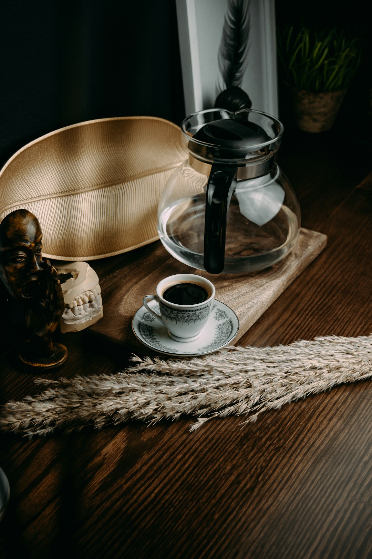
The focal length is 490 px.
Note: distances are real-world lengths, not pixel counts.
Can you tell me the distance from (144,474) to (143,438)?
0.15 feet

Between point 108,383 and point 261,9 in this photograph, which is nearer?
point 108,383

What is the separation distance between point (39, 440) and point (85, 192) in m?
0.41

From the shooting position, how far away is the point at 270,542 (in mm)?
457

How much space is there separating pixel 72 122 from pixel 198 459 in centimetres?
56

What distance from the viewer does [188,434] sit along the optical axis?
0.56 meters

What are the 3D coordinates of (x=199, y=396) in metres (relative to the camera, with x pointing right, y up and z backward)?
(0.02, -0.14, -0.58)

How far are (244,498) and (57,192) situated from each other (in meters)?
0.52

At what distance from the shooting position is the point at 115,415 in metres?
0.57

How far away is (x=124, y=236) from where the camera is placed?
0.84 m

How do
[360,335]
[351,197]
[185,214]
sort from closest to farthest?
[360,335] → [185,214] → [351,197]

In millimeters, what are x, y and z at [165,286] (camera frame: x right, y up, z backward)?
(-27, -9, -657)

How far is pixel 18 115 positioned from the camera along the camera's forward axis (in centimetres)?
70

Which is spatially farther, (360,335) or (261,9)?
(261,9)

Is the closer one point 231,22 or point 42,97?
point 42,97

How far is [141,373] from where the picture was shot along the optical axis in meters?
0.62

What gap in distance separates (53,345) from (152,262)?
242 mm

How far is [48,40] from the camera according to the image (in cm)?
71

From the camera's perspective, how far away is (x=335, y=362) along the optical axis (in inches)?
24.5

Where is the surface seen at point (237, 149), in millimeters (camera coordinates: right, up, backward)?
(71, 181, -686)

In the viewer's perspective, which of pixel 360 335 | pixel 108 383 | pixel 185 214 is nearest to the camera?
pixel 108 383

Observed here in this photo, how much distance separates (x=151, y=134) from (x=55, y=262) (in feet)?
0.98

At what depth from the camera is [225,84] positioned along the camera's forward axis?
103 cm
